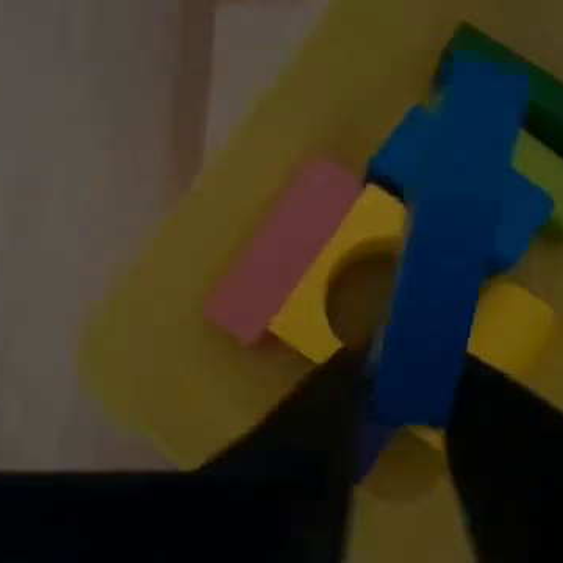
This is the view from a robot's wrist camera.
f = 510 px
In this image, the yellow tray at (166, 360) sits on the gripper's left.
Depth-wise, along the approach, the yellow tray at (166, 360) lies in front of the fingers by 0.075 meters.
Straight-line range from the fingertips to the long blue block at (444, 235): 0.038 meters.
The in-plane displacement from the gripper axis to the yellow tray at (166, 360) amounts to 0.083 meters to the left and 0.037 meters down.
